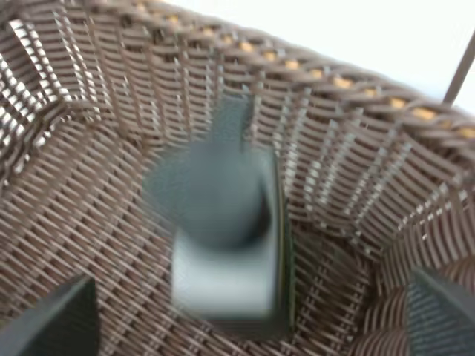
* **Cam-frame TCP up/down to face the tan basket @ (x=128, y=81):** up
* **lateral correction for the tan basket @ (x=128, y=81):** left
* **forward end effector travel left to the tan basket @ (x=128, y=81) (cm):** 15.5
